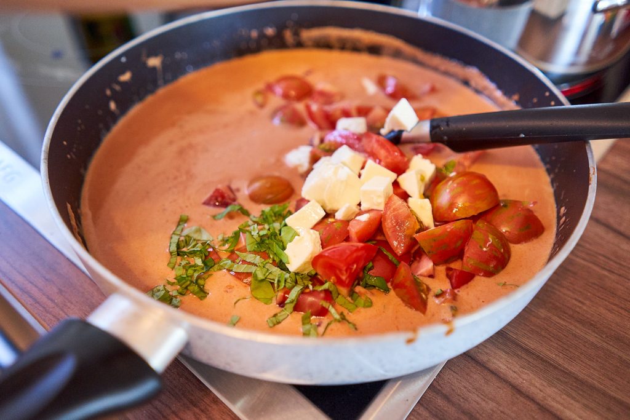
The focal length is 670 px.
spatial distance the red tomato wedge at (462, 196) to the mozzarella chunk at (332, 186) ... 68 mm
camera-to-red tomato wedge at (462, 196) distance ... 349 mm
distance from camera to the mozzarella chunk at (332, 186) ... 350 mm
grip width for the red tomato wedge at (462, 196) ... 23 mm
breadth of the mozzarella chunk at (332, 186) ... 25 mm
